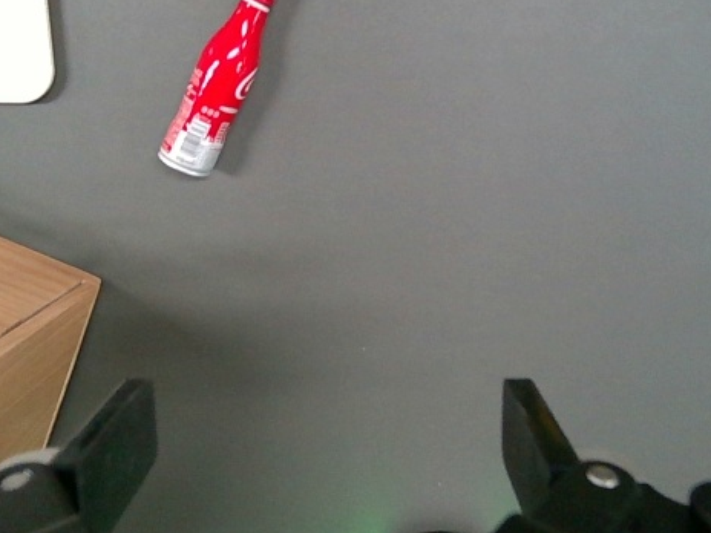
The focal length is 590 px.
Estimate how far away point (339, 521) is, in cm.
66.9
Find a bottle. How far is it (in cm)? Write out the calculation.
Position in the image: (224, 72)
Opposite edges: (196, 65), (249, 89)
Span in pixels = √((249 - 196)² + (89 - 65)²) = 58 px
Actual span ≈ 5.3 cm
Depth = focal length × actual span / span in pixels = 590 × 5.3 / 58 = 53.9 cm
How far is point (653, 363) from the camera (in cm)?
61.9
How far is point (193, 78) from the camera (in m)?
0.550
